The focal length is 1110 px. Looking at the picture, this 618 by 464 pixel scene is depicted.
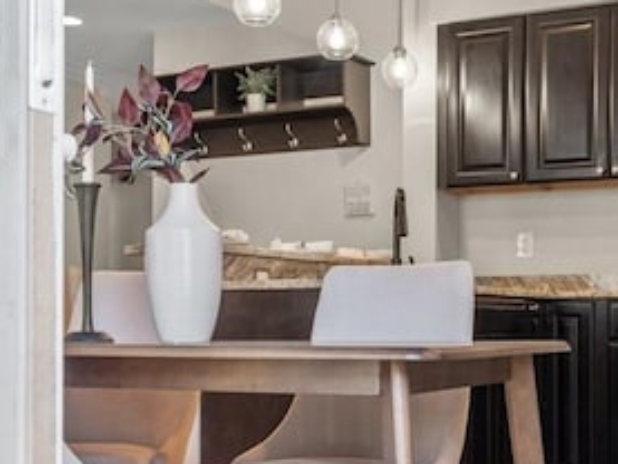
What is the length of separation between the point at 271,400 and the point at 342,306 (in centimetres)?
102

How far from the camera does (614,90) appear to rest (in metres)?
5.06

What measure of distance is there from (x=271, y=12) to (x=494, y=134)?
148cm

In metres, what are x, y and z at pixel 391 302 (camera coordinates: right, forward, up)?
(0.19, 2.57, -0.16)

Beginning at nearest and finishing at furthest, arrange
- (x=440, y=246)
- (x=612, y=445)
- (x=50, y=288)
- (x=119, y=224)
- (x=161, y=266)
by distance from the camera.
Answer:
(x=50, y=288) < (x=161, y=266) < (x=612, y=445) < (x=440, y=246) < (x=119, y=224)

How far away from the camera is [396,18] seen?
598cm

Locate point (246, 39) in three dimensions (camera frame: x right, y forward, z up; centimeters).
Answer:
(-37, 673, 114)

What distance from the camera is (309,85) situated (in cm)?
637

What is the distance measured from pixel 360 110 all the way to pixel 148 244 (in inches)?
157

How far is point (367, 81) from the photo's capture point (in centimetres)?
613

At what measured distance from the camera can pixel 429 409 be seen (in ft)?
7.72

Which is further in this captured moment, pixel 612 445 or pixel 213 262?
pixel 612 445

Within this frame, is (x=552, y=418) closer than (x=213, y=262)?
No

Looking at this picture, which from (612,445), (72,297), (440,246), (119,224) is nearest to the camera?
(72,297)

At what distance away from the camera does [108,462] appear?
253 cm

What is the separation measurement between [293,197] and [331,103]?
64 cm

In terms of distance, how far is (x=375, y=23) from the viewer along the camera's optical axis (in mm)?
6066

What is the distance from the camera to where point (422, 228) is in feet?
18.3

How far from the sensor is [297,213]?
635 cm

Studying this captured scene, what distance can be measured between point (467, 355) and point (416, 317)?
31.5 inches

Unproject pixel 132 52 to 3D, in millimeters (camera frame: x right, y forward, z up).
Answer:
(-1175, 7589, 1192)

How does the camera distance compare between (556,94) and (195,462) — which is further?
(556,94)

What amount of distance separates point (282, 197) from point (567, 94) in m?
1.91
